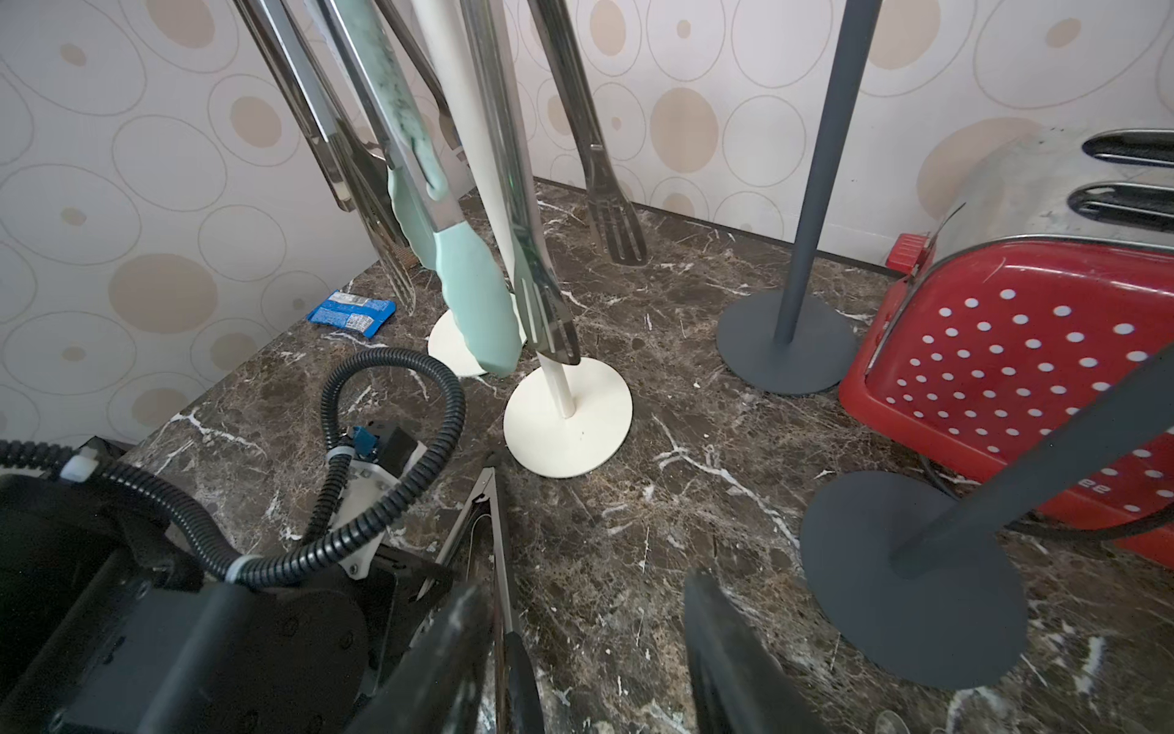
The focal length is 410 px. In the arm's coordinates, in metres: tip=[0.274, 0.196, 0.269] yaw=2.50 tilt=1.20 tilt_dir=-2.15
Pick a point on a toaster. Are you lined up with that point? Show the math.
Toaster: at (1029, 307)
Where the gripper would land if lowered vertically: (648, 703)
Error right in the image ≈ 0.242 m
Error up in the image ≈ 0.156 m
Image right, in the arm's axes = (cos(yaw), sin(yaw)) = (cos(2.50), sin(2.50)) = (-0.801, 0.598)
Image up, in the arm's axes = (-sin(yaw), cos(yaw)) = (-0.598, -0.801)
Move = error right · image right + error up · image up = 0.242 · (-0.801, 0.598) + 0.156 · (-0.598, -0.801) = (-0.287, 0.020) m
Target = tip + move = (0.274, 0.196) + (-0.287, 0.020) = (-0.013, 0.216) m
Distance to move = √((-0.287)² + 0.020²) = 0.288 m
Lined up (within 0.02 m)? 0.288 ≥ 0.02, so no
